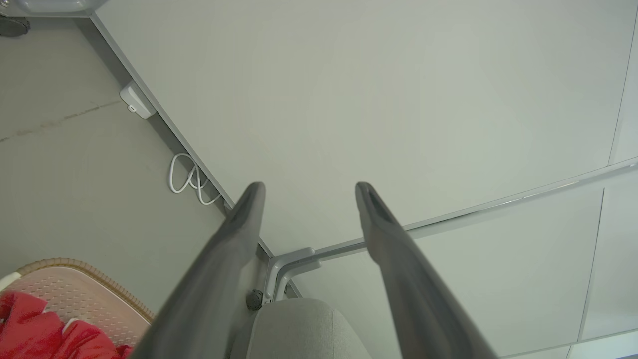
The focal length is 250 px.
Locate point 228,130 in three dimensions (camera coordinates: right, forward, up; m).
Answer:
(-0.260, 0.692, 0.118)

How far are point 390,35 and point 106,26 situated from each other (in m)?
0.682

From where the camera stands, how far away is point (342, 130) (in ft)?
2.244

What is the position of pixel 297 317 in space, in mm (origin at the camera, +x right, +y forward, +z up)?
(-57, 633, -382)

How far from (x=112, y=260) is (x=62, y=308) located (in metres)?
0.140

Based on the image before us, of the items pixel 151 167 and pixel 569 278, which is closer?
pixel 151 167

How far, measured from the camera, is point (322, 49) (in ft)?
1.903

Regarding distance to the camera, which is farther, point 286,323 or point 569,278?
point 569,278

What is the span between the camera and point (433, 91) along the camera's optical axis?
62.4 centimetres

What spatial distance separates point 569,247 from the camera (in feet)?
2.848

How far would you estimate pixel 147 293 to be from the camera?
530 millimetres

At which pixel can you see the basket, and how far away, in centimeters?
(75, 289), 33.3 centimeters

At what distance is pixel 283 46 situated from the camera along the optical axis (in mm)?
578

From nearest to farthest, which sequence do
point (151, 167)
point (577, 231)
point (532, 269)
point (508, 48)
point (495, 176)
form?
point (508, 48) → point (151, 167) → point (495, 176) → point (577, 231) → point (532, 269)

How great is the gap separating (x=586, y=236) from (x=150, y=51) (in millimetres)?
1513

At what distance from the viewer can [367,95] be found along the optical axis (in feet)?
2.077

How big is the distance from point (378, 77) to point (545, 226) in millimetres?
799

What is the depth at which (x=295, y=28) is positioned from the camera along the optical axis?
0.558 meters
